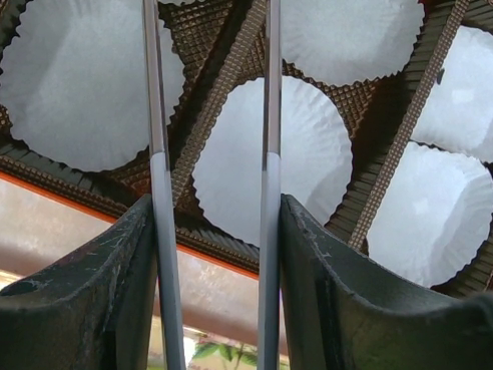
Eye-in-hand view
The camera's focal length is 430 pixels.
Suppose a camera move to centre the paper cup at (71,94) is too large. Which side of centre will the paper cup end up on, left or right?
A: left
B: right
B: right
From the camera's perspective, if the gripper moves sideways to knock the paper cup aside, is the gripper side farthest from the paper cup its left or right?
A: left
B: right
B: right
